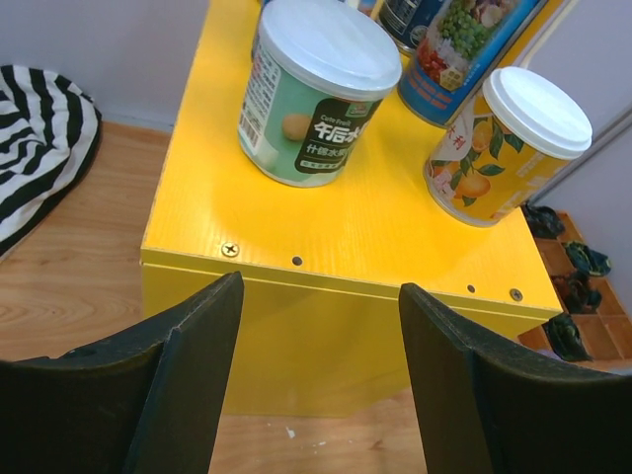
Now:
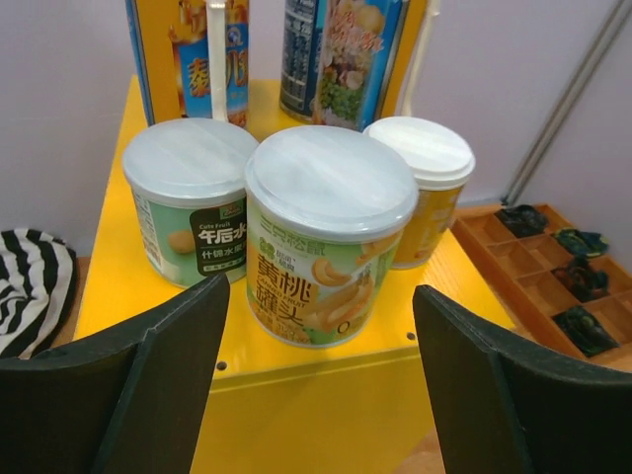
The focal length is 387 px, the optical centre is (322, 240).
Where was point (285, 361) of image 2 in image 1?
[358, 276]
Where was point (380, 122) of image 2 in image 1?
[509, 70]
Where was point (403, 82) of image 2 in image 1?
[535, 36]
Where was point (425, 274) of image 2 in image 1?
[491, 236]
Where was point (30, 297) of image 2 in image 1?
[50, 145]
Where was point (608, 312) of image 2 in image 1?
[587, 328]
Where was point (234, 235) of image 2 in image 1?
[346, 137]
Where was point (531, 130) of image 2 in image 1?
hidden
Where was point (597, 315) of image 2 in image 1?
[579, 328]
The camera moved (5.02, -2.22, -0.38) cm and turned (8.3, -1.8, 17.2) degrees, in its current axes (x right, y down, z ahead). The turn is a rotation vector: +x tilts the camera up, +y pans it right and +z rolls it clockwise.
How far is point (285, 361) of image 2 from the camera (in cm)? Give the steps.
Same point in image 1: (358, 276)
Lens distortion: small
Without the rotation = (358, 276) rotated by (-8.3, 1.8, -17.2) degrees = (389, 319)
Disparity in x = 389 − 285 = 104 px
Pixels from centre = 389 − 322 = 67 px
Depth = (focal length × move right − pixels from centre × move ahead) ÷ disparity = (387 × 5.02 − 67 × (-0.38)) ÷ 104 = (1942.74 − (-25.46)) ÷ 104 = 1968.2 ÷ 104 = 18.9 cm
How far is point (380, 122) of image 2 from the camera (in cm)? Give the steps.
Same point in image 1: (509, 70)
Lens distortion: small
Without the rotation = (509, 70) rotated by (-8.3, 1.8, -17.2) degrees = (464, 85)
Disparity in x = 464 − 380 = 84 px
Pixels from centre = 464 − 322 = 142 px
Depth = (focal length × move right − pixels from centre × move ahead) ÷ disparity = (387 × 5.02 − 142 × (-0.38)) ÷ 84 = (1942.74 − (-53.96)) ÷ 84 = 1996.7 ÷ 84 = 23.8 cm
